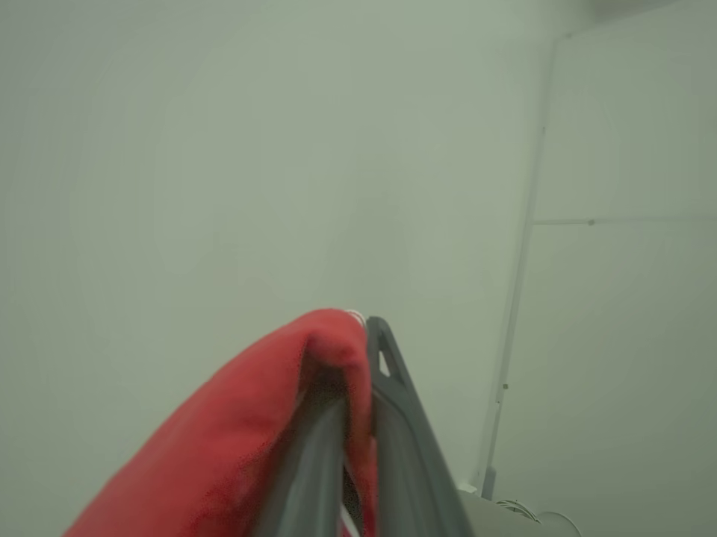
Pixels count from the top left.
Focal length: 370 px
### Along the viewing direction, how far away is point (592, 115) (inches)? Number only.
41.0

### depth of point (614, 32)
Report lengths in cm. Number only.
102.4

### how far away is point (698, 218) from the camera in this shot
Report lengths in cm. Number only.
85.5

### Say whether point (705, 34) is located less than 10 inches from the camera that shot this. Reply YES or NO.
NO

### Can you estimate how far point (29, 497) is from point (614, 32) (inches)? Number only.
60.9

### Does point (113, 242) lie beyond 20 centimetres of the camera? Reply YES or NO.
YES

